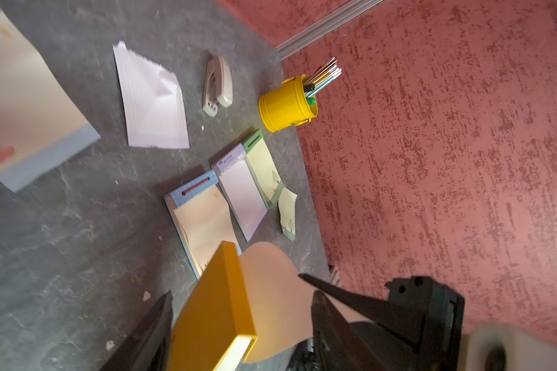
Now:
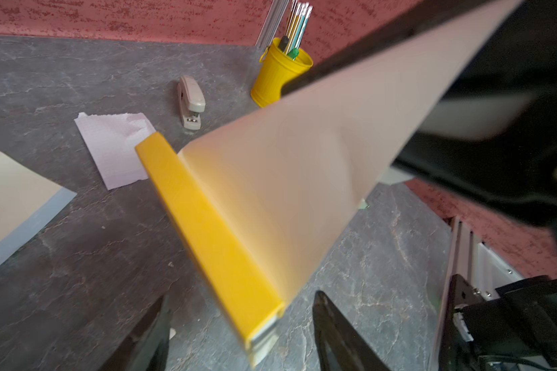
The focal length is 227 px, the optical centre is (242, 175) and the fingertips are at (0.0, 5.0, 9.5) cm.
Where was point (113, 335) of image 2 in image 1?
[104, 285]
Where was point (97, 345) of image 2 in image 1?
[91, 290]
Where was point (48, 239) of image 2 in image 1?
[66, 175]
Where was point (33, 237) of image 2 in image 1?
[53, 167]
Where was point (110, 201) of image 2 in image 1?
[127, 158]
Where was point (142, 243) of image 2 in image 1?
[143, 210]
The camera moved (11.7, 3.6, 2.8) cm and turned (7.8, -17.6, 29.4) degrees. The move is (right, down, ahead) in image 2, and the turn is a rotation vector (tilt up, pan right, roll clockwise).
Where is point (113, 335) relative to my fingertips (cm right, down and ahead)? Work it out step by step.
In image 1: (104, 285)
Lens distortion: small
Corrected for the turn = (104, 285) rotated by (-7.8, 17.6, -29.4) degrees = (252, 351)
Disparity in x = 252 - 113 = 139 px
Pixels from centre = 252 - 242 = 10 px
Depth = (focal length * move right - pixels from centre * move ahead) / disparity = (227 * 11.7 - 10 * 2.8) / 139 = (2655.9 - 28) / 139 = 2627.9 / 139 = 18.9 cm
Right of the camera: about -10.8 cm
Down from the camera: about 12.6 cm
Offset = (right, down, depth) - fingertips = (-10.8, 12.6, 18.9) - (0.0, 5.0, 9.5) = (-10.8, 7.6, 9.4) cm
Is that point where the fingertips would close? no
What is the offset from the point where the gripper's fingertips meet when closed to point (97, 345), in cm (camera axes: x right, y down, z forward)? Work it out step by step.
In image 1: (91, 290)
Lens distortion: small
Corrected for the turn = (91, 290) rotated by (-7.8, 17.6, -29.4) degrees = (243, 360)
Disparity in x = 243 - 97 = 146 px
Pixels from centre = 243 - 242 = 1 px
Depth = (focal length * move right - pixels from centre * move ahead) / disparity = (227 * 11.7 - 1 * 2.8) / 146 = (2655.9 - 2.8) / 146 = 2653.1 / 146 = 18.2 cm
Right of the camera: about -11.6 cm
Down from the camera: about 12.8 cm
Offset = (right, down, depth) - fingertips = (-11.6, 12.8, 18.2) - (0.0, 5.0, 9.5) = (-11.6, 7.8, 8.7) cm
Is that point where the fingertips would close? no
